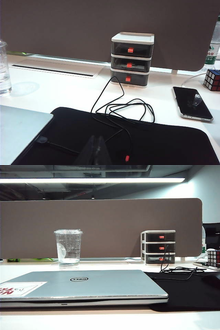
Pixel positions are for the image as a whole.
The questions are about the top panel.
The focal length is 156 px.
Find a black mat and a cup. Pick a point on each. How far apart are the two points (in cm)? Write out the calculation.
Black mat: at (154, 141), depth ≈ 30.9 cm
Cup: at (4, 68), depth ≈ 43.6 cm
Gap in the image plane ≈ 41.3 cm
Depth gap = 43.6 - 30.9 = 12.7 cm
Total distance = √(gap in the image plane² + depth gap²) = √(41.3² + 12.7²) = 43.2 cm
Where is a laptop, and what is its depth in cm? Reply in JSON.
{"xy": [20, 132], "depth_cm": 29.9}
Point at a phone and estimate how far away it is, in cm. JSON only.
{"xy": [192, 103], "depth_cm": 43.0}
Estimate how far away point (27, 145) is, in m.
0.27
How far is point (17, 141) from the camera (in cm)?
27.8
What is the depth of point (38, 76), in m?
0.58
